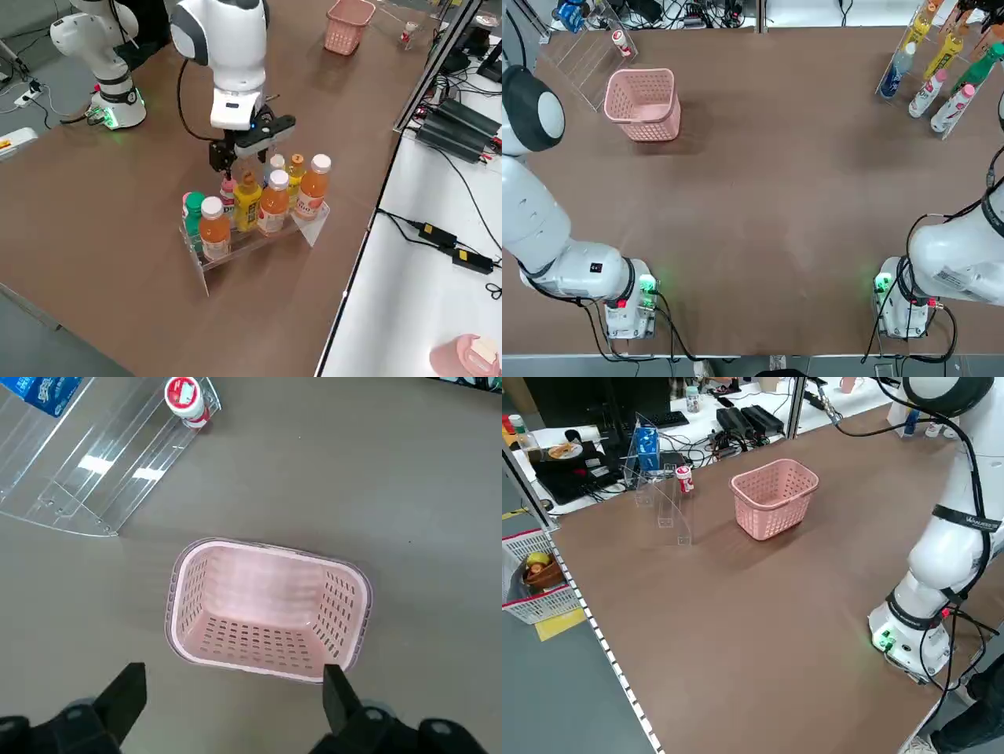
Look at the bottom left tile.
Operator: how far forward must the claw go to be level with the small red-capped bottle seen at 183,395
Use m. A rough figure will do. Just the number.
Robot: 0.32
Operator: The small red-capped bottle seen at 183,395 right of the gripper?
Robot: No
